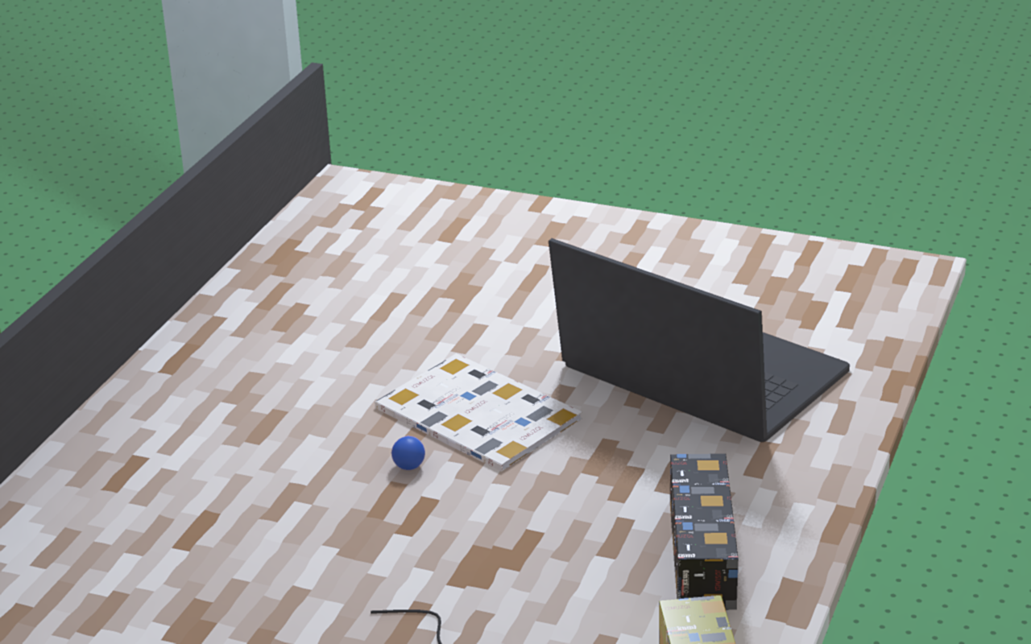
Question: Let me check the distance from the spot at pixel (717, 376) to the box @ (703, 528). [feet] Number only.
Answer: 1.0

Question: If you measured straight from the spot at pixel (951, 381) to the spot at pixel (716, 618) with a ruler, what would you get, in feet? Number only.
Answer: 6.7

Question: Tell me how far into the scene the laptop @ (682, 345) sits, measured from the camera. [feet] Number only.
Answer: 8.4

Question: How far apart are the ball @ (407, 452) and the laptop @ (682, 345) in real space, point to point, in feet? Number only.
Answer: 1.2

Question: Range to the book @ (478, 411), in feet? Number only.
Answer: 8.6

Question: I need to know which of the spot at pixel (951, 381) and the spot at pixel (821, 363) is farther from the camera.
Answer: spot at pixel (951, 381)

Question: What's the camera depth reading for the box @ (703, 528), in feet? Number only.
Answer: 7.5

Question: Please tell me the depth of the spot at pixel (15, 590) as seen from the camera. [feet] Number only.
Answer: 7.7

